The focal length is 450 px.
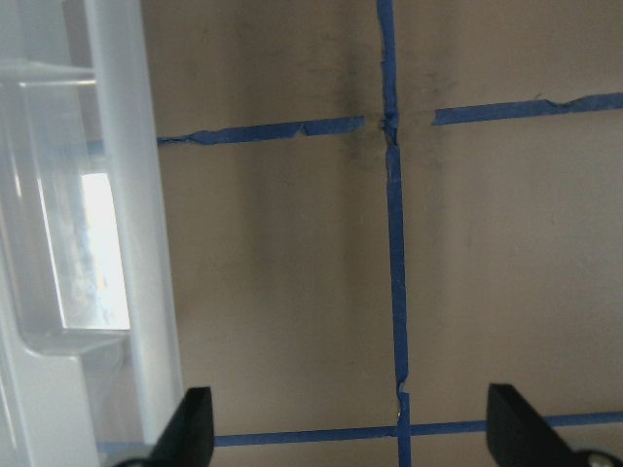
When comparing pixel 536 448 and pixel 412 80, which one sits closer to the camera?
pixel 536 448

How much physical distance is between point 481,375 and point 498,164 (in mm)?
160

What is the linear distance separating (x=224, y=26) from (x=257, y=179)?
100 mm

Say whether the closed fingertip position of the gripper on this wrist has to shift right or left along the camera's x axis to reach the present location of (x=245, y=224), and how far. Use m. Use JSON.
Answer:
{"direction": "left", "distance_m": 0.062}

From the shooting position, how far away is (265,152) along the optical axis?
12.07 inches

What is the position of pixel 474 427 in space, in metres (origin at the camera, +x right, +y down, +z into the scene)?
(0.124, 0.156, 0.356)

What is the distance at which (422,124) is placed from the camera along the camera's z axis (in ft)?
0.981

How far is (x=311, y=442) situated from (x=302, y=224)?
0.181m

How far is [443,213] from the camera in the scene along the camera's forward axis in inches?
12.35

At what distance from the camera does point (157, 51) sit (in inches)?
11.51

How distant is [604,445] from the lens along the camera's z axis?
35.7 cm

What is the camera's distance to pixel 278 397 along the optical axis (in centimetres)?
35.3

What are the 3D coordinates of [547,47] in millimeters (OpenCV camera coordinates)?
(146, -117, 285)

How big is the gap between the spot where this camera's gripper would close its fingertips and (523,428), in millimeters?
60

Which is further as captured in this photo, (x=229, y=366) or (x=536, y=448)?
(x=229, y=366)

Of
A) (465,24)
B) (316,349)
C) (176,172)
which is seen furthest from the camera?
(316,349)

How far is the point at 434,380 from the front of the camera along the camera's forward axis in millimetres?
346

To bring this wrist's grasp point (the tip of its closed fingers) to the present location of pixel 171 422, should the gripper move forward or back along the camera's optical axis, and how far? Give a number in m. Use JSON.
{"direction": "back", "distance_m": 0.038}

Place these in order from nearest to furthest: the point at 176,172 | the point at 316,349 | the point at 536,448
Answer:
1. the point at 536,448
2. the point at 176,172
3. the point at 316,349

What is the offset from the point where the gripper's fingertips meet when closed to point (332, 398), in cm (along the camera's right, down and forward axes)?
(0.1, 7.2, 19.3)

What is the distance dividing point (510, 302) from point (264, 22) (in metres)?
0.258

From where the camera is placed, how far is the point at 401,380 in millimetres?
347

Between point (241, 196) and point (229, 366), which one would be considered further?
point (229, 366)

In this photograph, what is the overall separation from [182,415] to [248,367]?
230mm

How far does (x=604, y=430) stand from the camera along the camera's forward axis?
354 mm

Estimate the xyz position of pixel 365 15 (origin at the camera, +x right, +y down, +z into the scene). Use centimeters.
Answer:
(3.0, -13.6, 28.3)

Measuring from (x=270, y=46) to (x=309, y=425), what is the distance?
11.19 inches
